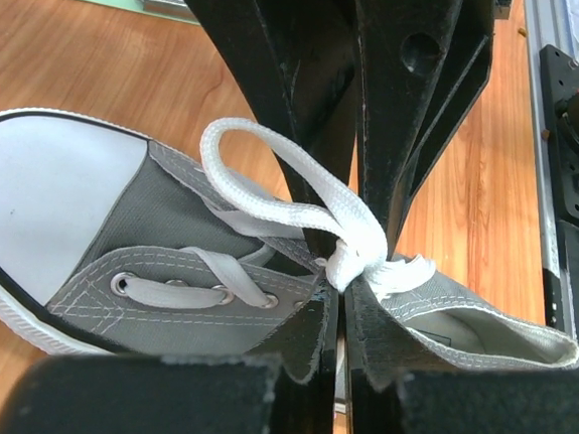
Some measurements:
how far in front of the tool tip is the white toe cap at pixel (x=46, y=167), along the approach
approx. 2.6 cm
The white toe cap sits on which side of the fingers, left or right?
left
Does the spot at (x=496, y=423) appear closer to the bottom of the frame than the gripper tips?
yes
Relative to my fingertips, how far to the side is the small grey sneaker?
left 7.2 cm
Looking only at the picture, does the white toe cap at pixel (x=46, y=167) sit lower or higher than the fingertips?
higher
